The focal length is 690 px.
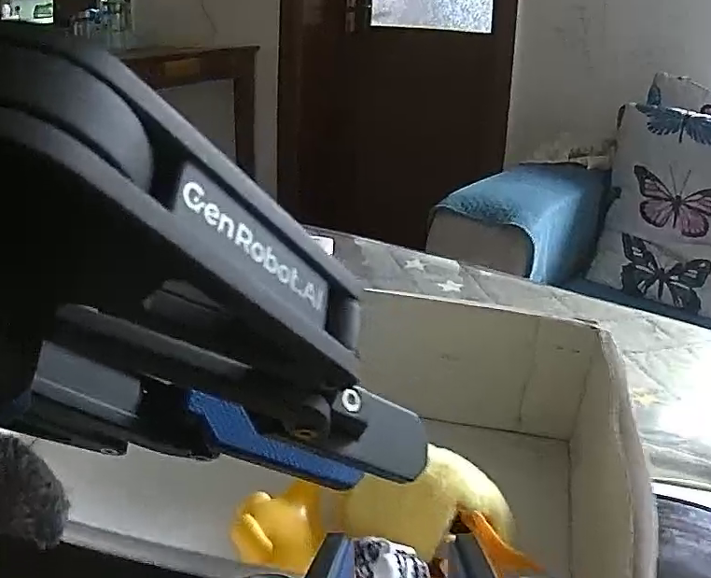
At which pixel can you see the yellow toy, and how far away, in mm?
(274,526), 249 mm

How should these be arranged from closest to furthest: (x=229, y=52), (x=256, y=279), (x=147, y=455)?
(x=256, y=279), (x=147, y=455), (x=229, y=52)

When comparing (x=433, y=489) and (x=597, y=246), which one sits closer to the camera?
(x=433, y=489)

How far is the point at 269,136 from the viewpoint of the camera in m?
2.491

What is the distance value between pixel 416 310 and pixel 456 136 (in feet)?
6.619

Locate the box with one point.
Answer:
(596, 409)

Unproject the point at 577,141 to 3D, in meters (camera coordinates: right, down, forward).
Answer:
(0.592, -0.412, 1.792)

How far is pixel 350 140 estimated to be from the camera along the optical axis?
249.6 cm

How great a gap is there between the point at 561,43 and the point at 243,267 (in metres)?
1.973

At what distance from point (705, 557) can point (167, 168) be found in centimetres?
28.6

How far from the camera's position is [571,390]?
0.326m

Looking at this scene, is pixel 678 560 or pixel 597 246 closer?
pixel 678 560

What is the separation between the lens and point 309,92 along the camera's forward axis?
2.421 m

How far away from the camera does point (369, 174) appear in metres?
2.479

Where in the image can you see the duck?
(419, 493)

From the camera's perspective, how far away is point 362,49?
2.390 metres

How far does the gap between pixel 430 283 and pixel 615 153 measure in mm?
1174

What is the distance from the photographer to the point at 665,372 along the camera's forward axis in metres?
0.424

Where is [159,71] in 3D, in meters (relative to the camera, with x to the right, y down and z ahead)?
(-0.625, -0.702, 2.076)

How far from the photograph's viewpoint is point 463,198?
4.270 feet
